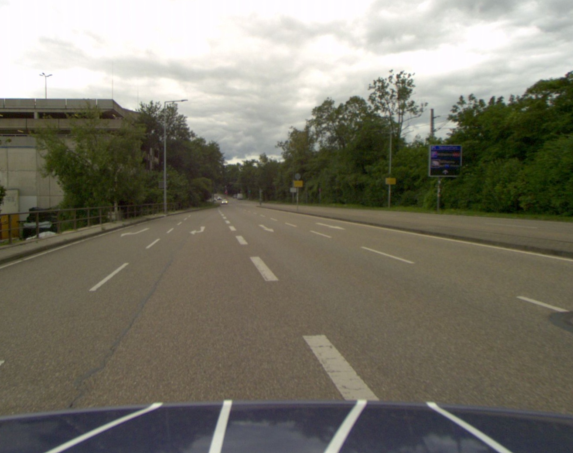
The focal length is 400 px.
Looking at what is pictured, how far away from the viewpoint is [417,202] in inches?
1509

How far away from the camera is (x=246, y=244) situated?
1378 centimetres

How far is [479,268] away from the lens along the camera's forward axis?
9158mm

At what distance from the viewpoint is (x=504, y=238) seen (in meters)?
13.5

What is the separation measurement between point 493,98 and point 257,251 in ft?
90.6

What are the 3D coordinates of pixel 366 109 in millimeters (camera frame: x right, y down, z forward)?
(8283, -12833, 44607)

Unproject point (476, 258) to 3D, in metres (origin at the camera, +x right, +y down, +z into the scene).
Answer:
(4.44, 0.74, 10.47)

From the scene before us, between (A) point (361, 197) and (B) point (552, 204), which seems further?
(A) point (361, 197)

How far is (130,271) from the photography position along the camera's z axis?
29.6ft

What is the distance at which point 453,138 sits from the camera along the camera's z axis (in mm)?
32160

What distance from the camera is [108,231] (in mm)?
19266

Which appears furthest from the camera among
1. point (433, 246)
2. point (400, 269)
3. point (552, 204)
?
point (552, 204)

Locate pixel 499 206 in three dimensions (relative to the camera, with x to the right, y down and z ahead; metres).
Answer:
(13.07, -1.39, 27.46)

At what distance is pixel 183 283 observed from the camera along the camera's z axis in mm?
7747

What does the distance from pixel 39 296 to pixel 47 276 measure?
6.80 feet

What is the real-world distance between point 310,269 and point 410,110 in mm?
39325

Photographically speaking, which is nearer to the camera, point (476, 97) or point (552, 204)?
point (552, 204)

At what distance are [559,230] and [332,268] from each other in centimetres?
1182

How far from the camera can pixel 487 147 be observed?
103ft

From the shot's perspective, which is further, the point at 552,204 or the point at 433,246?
the point at 552,204

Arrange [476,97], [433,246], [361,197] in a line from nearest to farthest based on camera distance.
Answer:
[433,246] → [476,97] → [361,197]

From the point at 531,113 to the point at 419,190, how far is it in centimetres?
1265

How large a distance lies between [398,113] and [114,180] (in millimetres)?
30768
